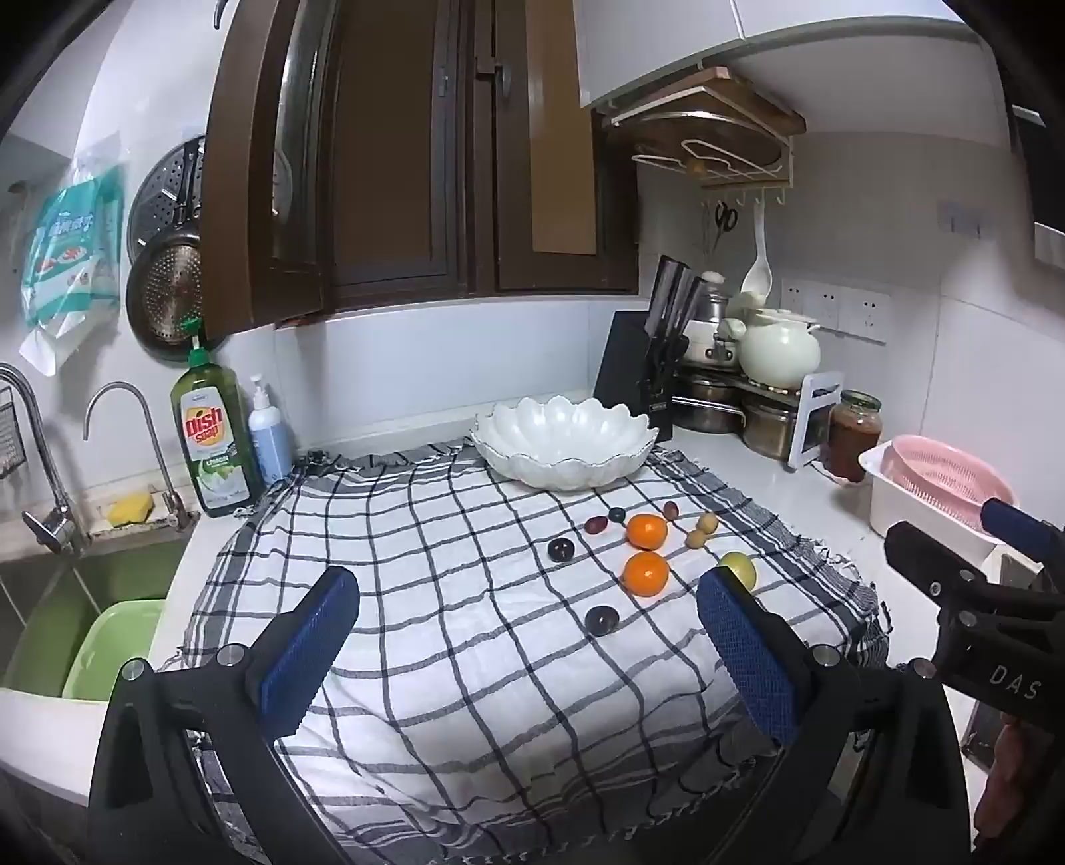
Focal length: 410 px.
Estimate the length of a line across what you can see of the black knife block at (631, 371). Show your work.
True size ≈ 14.0 cm
Edges: (600, 365), (674, 381)
Size in the image = √((674 - 600)² + (381 - 365)²) = 76 px
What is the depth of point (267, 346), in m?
0.548
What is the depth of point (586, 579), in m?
0.398
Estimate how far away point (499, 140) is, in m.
0.627
